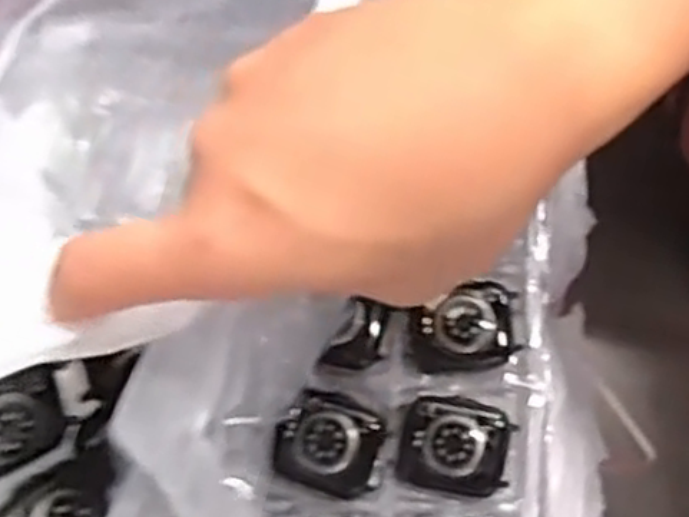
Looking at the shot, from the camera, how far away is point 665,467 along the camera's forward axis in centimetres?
97.8

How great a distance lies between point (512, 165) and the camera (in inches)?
8.74

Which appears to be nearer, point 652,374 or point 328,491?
point 328,491

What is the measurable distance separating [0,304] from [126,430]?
62 millimetres

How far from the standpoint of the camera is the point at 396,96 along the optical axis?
223 mm

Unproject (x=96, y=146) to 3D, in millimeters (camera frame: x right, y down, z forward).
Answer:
(-98, -45, 422)

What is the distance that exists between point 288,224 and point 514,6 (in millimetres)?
72

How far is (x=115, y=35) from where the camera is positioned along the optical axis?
459mm

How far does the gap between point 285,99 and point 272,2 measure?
24.1 centimetres

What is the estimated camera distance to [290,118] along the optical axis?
23.6 centimetres

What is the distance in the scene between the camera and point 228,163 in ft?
0.793

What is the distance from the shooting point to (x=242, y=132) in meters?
0.243

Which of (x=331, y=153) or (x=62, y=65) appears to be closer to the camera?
(x=331, y=153)

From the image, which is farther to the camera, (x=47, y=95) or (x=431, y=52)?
(x=47, y=95)

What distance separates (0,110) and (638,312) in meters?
0.699

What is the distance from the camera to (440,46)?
0.219 meters

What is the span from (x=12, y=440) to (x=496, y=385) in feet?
0.595

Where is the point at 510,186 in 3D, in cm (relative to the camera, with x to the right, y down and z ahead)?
(3.8, -1.6, 22.4)

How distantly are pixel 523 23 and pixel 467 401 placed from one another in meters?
0.219

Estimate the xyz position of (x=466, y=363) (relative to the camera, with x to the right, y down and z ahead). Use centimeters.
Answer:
(5.1, 4.4, 40.8)

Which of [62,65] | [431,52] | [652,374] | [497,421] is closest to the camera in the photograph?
[431,52]

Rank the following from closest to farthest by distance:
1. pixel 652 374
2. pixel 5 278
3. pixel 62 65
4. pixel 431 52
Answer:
pixel 431 52
pixel 5 278
pixel 62 65
pixel 652 374

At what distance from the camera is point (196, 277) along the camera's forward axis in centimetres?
24.9
